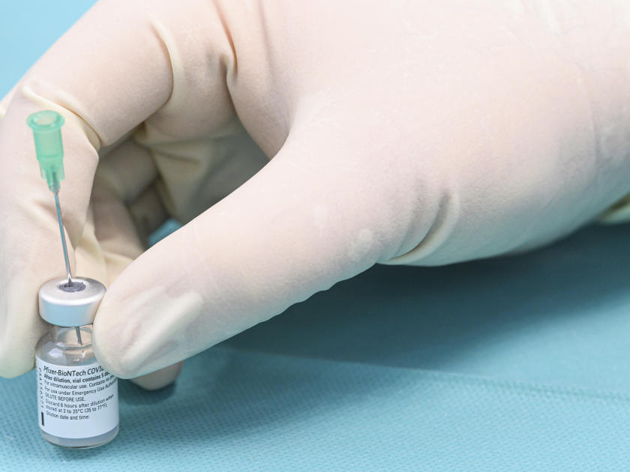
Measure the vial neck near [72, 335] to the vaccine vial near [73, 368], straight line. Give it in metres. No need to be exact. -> Looks like 0.01 m.
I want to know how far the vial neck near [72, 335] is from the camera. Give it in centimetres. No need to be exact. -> I'd estimate 28 cm.
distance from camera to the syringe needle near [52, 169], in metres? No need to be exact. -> It's roughly 0.27 m from the lens.
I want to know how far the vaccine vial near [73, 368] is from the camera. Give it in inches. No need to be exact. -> It's about 11 in away.
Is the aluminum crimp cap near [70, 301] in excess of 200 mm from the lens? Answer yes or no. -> yes
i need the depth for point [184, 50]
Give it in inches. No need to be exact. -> Around 12 in.
